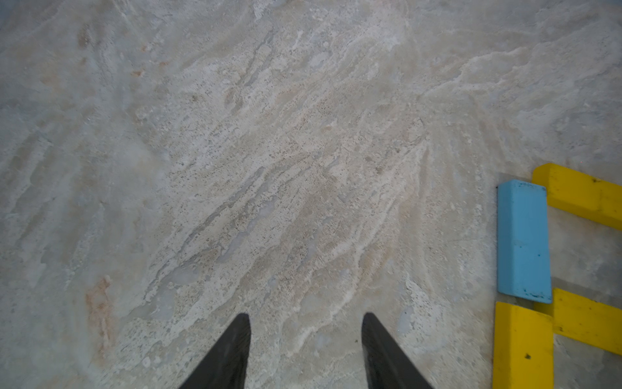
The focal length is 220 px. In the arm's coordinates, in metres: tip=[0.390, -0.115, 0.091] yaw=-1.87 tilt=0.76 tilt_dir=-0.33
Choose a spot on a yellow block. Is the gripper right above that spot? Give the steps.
Yellow block: pixel (523, 328)
Spot straight below the gripper: (304, 297)
Offset right in the picture ≈ 0.156 m
Offset up in the picture ≈ -0.019 m
Picture right, in the arm's axes = (cos(yaw), sin(yaw)) = (cos(-1.87), sin(-1.87)) = (-0.295, -0.956)
Picture up, in the arm's axes = (-sin(yaw), cos(yaw)) = (0.956, -0.295)
Move = offset right × picture right + offset up × picture up = 0.156 × (-0.295, -0.956) + (-0.019) × (0.956, -0.295) = (-0.064, -0.144) m
Goal = tip + move = (0.390, -0.115) + (-0.064, -0.144) = (0.326, -0.259) m
Length of the move = √((-0.064)² + (-0.144)²) = 0.158 m
Lined up (within 0.02 m)? 0.158 ≥ 0.02, so no
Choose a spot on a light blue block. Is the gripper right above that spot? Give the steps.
Light blue block: pixel (523, 261)
Spot straight below the gripper: (304, 297)
Offset right in the picture ≈ 0.168 m
Offset up in the picture ≈ 0.025 m
Picture right, in the arm's axes = (cos(yaw), sin(yaw)) = (cos(-1.87), sin(-1.87)) = (-0.295, -0.956)
Picture up, in the arm's axes = (-sin(yaw), cos(yaw)) = (0.956, -0.295)
Move = offset right × picture right + offset up × picture up = 0.168 × (-0.295, -0.956) + 0.025 × (0.956, -0.295) = (-0.026, -0.168) m
Goal = tip + move = (0.390, -0.115) + (-0.026, -0.168) = (0.364, -0.283) m
Length of the move = √((-0.026)² + (-0.168)²) = 0.170 m
Lined up (within 0.02 m)? 0.170 ≥ 0.02, so no
